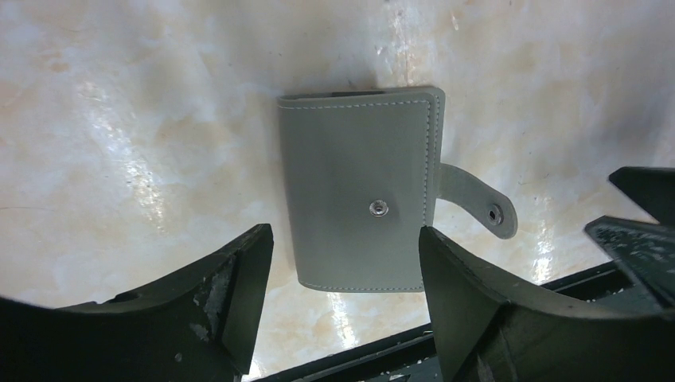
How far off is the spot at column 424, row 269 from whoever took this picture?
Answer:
~0.139 meters
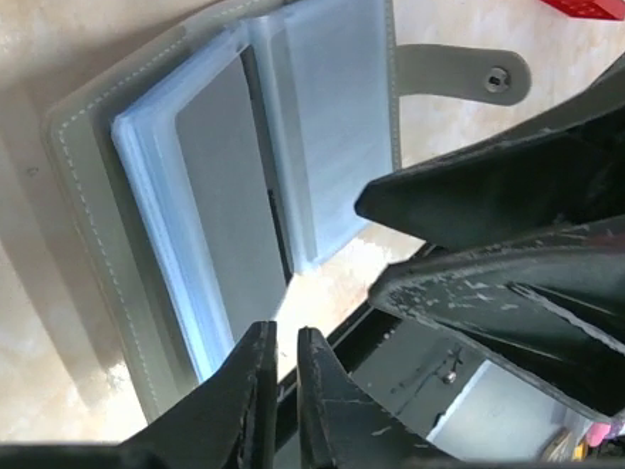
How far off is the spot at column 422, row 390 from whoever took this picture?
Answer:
~0.375 meters
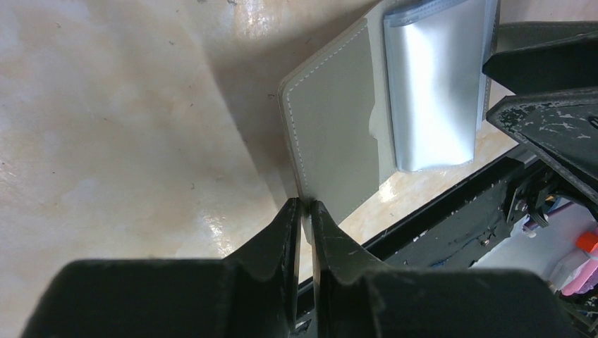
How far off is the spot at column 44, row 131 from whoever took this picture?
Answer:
~0.099 meters
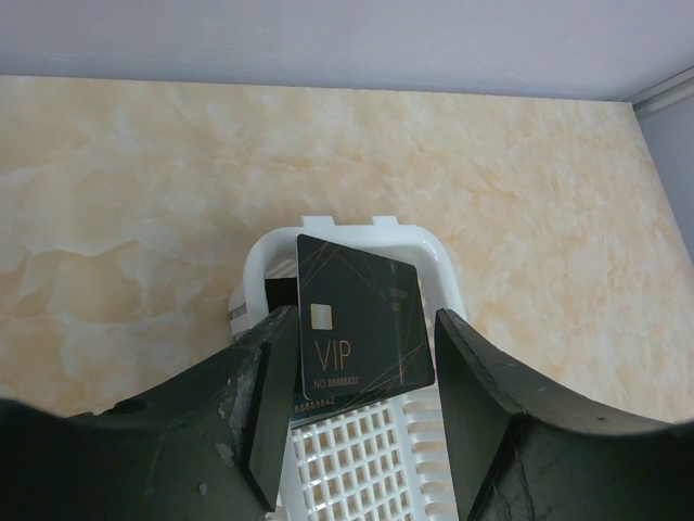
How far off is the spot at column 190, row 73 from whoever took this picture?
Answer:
~0.214 meters
